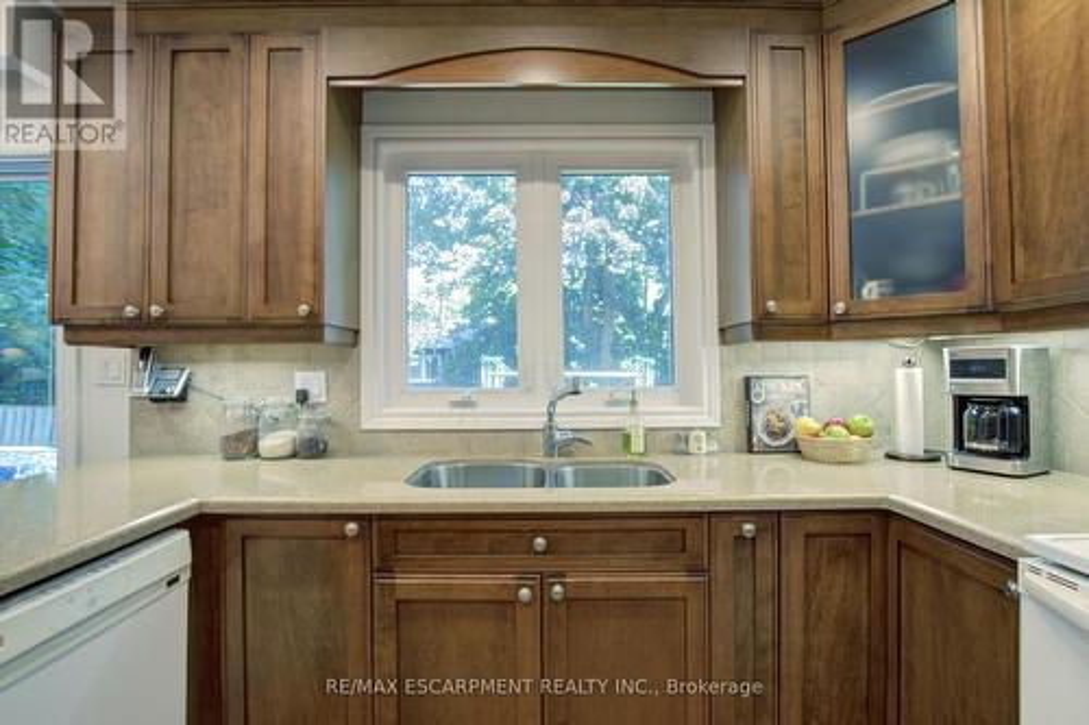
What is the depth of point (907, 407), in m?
1.848
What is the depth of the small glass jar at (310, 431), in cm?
196.7
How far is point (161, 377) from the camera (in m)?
2.016
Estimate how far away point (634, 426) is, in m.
1.995
